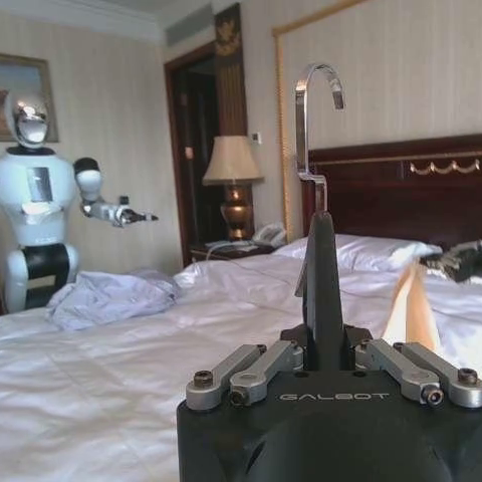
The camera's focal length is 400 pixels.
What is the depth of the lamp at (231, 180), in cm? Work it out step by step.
Real size ≈ 59.2 cm
Edges: (225, 220), (239, 136)
Size in pixels = √((239 - 225)² + (220 - 136)²) = 85 px
Distance from the camera = focal length · real size / size in pixels = 400 · 59.2 / 85 = 278.6 cm
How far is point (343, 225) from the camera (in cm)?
243.6
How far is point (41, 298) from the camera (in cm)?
186.3
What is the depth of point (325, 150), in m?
2.397
